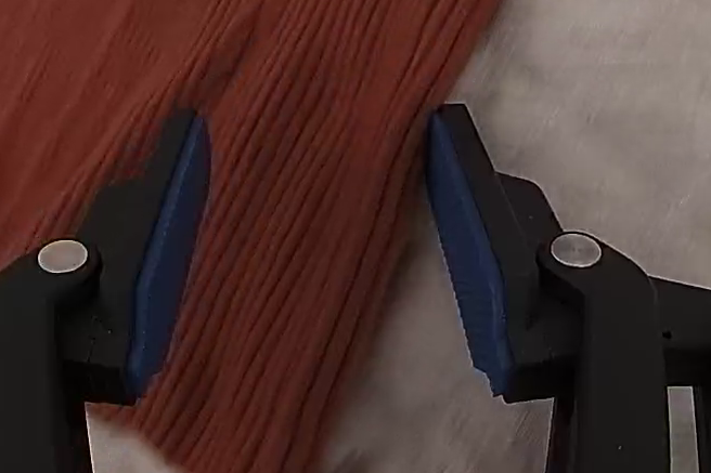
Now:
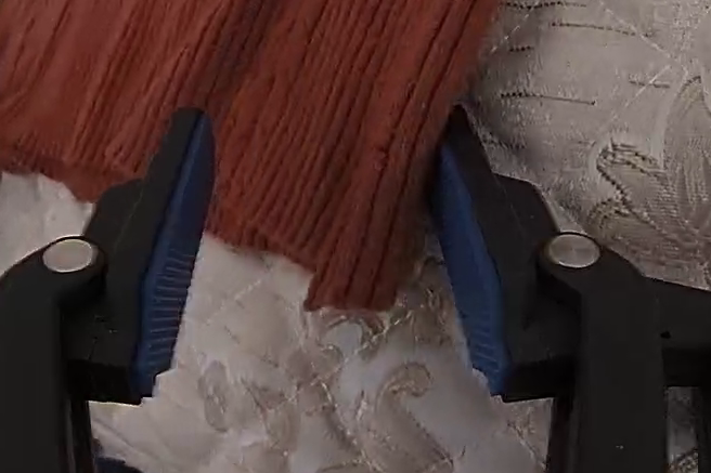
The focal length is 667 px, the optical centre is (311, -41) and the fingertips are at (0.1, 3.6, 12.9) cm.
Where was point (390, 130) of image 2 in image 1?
[252, 376]
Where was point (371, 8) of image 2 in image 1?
[230, 226]
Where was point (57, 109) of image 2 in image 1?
out of view
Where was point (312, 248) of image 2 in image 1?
[173, 446]
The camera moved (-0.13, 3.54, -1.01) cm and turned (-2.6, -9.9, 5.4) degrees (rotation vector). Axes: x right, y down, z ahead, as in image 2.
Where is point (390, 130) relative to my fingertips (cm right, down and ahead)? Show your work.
Same point in image 1: (252, 376)
Lens distortion: too large to triangulate
Depth: about 11.0 cm
Right of the camera = (x - centre x) * depth / focal length = (390 - 311) * 11.0 / 667 = 1.3 cm
Down from the camera = (y - centre y) * depth / focal length = (130 - (-41)) * 11.0 / 667 = 2.8 cm
From the fingertips = (right, down, depth) - fingertips = (1.3, 2.8, 11.0) - (0.1, 3.6, 12.9) = (1.2, -0.8, -1.9) cm
Would closing now pinch that exact spot? maybe
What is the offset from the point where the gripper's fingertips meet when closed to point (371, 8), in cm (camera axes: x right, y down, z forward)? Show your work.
Same point in image 1: (230, 226)
Lens distortion: too large to triangulate
Depth: about 13.5 cm
Right of the camera = (x - centre x) * depth / focal length = (371 - 311) * 13.5 / 667 = 1.2 cm
Down from the camera = (y - centre y) * depth / focal length = (8 - (-41)) * 13.5 / 667 = 1.0 cm
From the fingertips = (right, down, depth) - fingertips = (1.2, 1.0, 13.5) - (0.1, 3.6, 12.9) = (1.1, -2.6, 0.6) cm
Would closing now pinch that exact spot? no
